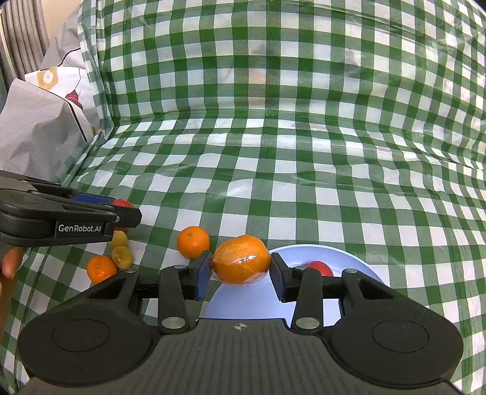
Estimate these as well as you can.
<question>To land on the green checked cloth at (330, 122), should the plastic-wrapped orange at (242, 259) move up or down on screen?</question>
<answer>up</answer>
<question>In the image, is the green checked cloth at (330, 122) up or down from the plate at (255, 300)?</question>
<answer>up</answer>
<question>Does sliding the green checked cloth at (330, 122) across to the plate at (255, 300) bring it closer to the camera or take it farther from the camera?</question>
<answer>closer</answer>
<question>to bring the plastic-wrapped orange at (242, 259) to the plate at (255, 300), closer to camera or farther from camera?</question>
<answer>farther</answer>
<question>Would a person carrying the green checked cloth at (330, 122) over to the plastic-wrapped orange at (242, 259) have to move it toward the right or the left side of the photo?</question>
<answer>left</answer>
<question>Considering only width, is the plastic-wrapped orange at (242, 259) too wide to pass between fingers opened to 8 centimeters?</question>
<answer>no</answer>
<question>The green checked cloth at (330, 122) is the target. Which way does the plate at (255, 300) have to move in the image to reach it, right or left?</question>
<answer>right</answer>
